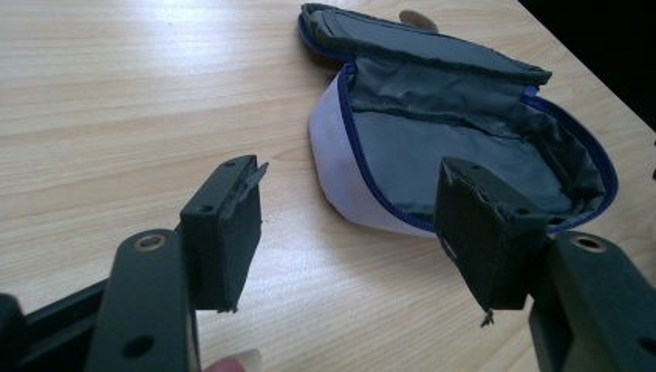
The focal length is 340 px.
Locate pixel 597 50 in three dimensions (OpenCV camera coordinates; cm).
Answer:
(39.8, -20.0, 49.1)

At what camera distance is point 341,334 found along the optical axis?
0.555ft

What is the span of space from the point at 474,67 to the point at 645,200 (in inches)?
9.02

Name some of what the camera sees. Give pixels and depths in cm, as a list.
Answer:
- pouch (433, 148): 25.3 cm

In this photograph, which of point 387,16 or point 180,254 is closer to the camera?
point 180,254

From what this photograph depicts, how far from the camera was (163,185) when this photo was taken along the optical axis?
18.0 centimetres

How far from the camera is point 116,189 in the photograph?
0.171 meters

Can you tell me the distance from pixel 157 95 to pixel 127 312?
0.188 m

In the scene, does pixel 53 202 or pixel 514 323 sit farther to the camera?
pixel 514 323

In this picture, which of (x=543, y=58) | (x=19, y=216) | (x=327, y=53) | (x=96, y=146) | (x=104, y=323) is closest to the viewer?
(x=104, y=323)

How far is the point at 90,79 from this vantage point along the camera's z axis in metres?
0.200

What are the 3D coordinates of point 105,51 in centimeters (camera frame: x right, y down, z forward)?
(-14.3, -8.6, 21.4)

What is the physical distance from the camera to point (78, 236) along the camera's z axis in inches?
6.09

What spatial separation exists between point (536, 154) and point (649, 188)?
15.5 centimetres

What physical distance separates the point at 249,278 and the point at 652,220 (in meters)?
0.369

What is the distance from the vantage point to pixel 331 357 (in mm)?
162

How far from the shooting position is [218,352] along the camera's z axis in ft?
0.487

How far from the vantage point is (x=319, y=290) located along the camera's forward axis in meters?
0.177
